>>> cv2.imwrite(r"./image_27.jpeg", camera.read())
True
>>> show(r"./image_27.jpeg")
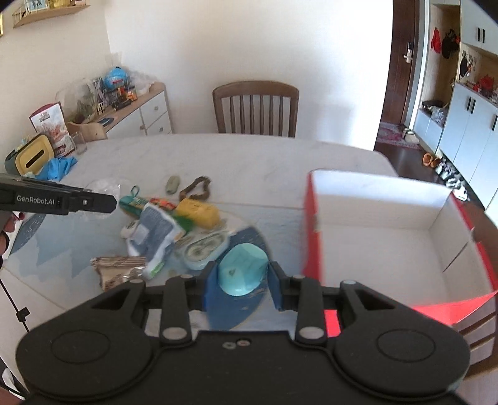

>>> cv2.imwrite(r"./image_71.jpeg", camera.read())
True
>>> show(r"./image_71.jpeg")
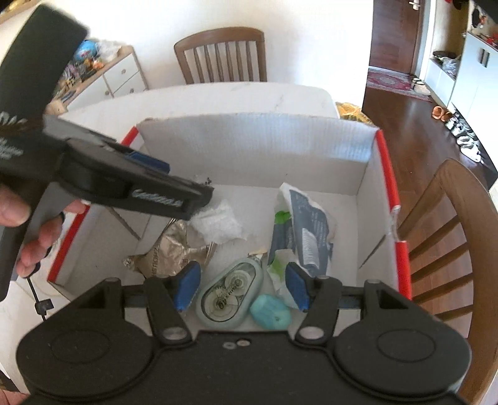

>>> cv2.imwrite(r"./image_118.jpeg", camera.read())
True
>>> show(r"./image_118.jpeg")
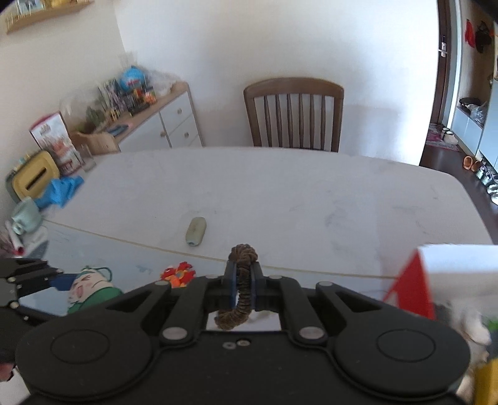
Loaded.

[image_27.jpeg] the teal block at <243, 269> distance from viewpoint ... 0.125 m
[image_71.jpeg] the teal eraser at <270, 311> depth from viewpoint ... 0.195 m
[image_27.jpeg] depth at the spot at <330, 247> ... 0.354 m
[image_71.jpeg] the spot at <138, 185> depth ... 0.104 m
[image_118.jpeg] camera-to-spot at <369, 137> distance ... 1.037 m
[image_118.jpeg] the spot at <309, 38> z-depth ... 0.777 m
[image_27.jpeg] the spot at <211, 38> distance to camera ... 0.958 m
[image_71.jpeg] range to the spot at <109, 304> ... 0.067 m
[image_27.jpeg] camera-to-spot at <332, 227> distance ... 0.385 m
